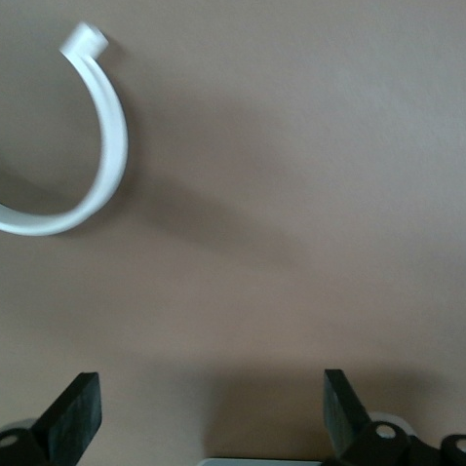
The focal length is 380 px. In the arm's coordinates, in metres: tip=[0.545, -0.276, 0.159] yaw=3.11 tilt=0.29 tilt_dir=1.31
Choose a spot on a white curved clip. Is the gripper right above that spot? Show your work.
White curved clip: pixel (114, 144)
Going straight down, the gripper lands at: (238, 237)
Offset right in the picture ≈ -0.092 m
Offset up in the picture ≈ 0.080 m
Picture right, in the arm's axes = (cos(yaw), sin(yaw)) = (cos(3.11), sin(3.11)) = (-1.000, 0.032)
Picture up, in the arm's axes = (-sin(yaw), cos(yaw)) = (-0.032, -1.000)
Move = offset right × picture right + offset up × picture up = -0.092 × (-1.000, 0.032) + 0.080 × (-0.032, -1.000) = (0.089, -0.083) m
Target = tip + move = (0.545, -0.276) + (0.089, -0.083) = (0.634, -0.359) m
Length of the move = √(0.089² + (-0.083)²) = 0.122 m
Lined up (within 0.02 m)? 0.122 ≥ 0.02, so no
